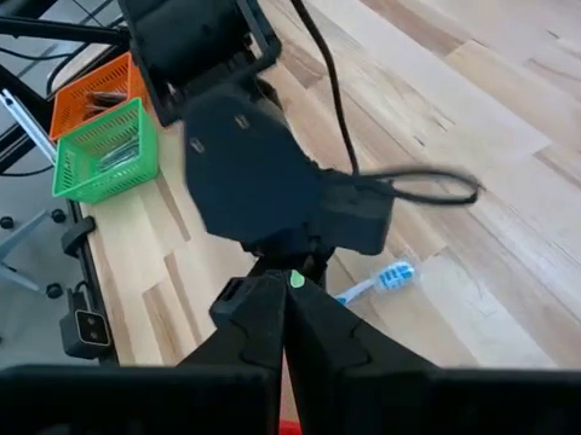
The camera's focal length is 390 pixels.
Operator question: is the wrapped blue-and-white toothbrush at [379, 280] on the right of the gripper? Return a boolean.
true

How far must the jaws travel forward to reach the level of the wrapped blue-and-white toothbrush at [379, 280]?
22.6 cm forward.

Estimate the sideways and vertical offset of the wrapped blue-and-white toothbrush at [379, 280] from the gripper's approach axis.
11.2 cm right, then 12.5 cm down.

